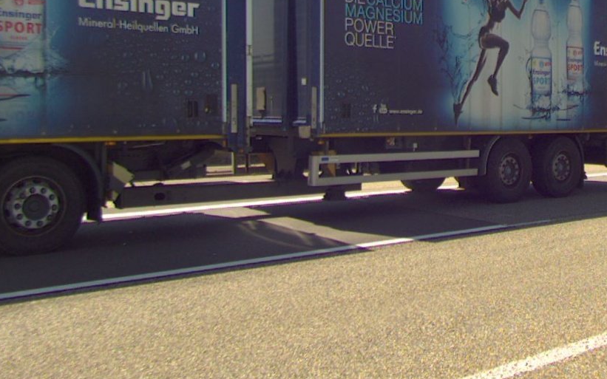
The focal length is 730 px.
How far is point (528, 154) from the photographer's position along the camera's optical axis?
11569 mm

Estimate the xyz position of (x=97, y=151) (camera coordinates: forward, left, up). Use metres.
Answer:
(8.45, 2.19, 0.41)

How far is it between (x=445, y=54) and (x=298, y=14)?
229 centimetres

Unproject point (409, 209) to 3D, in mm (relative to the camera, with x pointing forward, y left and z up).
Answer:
(10520, -1533, -283)

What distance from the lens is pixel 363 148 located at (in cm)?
1048

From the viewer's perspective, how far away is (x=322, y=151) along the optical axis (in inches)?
388

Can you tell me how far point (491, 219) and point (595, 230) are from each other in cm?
144

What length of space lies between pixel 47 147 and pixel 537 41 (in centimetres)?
743

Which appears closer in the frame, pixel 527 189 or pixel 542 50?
pixel 542 50

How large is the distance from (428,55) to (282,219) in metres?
3.00

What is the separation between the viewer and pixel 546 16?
11466 millimetres

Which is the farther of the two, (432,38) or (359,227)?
(432,38)

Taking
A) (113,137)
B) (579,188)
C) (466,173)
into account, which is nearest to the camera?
(113,137)

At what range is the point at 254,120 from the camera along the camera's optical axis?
8.90 meters

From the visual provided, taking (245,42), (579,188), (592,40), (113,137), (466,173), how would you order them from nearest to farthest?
1. (113,137)
2. (245,42)
3. (466,173)
4. (592,40)
5. (579,188)

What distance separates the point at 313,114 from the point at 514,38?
3.87m

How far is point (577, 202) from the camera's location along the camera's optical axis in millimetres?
11399

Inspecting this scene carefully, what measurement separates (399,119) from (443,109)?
2.73 ft

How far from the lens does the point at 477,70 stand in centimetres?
1073

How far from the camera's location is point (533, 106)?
11.4 m

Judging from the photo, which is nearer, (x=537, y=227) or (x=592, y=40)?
(x=537, y=227)

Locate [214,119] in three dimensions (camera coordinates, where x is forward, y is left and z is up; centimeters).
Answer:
(868, 100, 79)

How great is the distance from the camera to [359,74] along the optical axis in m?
9.64
